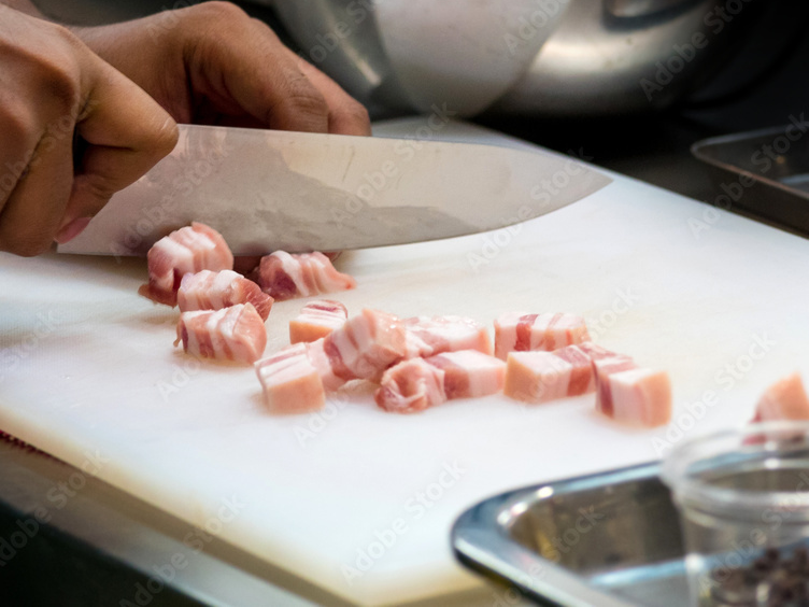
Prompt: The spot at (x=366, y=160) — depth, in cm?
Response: around 73.4 centimetres

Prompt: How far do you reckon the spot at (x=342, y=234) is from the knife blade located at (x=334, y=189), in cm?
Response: around 1.7 centimetres

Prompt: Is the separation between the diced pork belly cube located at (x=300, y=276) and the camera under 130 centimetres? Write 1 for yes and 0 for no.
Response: 1

